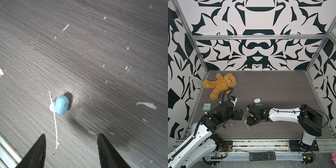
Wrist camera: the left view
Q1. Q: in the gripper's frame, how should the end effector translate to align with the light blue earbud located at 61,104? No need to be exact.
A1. left by 1 cm, up by 2 cm

